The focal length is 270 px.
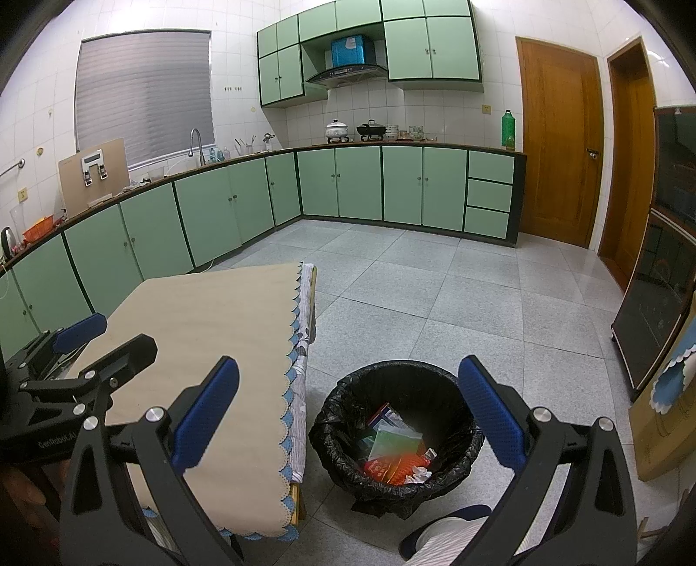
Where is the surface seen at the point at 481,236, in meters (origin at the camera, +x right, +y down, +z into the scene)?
(1.061, -0.397, 1.944)

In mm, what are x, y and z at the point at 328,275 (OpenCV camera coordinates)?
(-133, -62, 1645)

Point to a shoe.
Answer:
(440, 531)

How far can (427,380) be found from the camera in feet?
1.96

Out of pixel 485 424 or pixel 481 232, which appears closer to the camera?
pixel 485 424

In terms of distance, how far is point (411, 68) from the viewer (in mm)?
1573

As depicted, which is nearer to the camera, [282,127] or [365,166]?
[365,166]

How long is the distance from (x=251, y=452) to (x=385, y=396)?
45.8cm

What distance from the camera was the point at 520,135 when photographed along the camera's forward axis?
5.693ft

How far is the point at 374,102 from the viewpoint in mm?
2231

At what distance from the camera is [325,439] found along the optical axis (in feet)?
1.49

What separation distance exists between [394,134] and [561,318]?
186.7cm

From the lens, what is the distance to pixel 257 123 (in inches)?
95.68

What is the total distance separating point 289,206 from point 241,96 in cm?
139.3

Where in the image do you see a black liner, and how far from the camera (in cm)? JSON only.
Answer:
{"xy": [344, 392], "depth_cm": 56.0}

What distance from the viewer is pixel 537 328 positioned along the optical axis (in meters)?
1.05

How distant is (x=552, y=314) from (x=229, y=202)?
231.9 centimetres

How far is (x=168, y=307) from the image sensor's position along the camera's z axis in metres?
0.51

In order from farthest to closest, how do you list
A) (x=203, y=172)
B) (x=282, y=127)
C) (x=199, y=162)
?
(x=282, y=127) > (x=199, y=162) > (x=203, y=172)
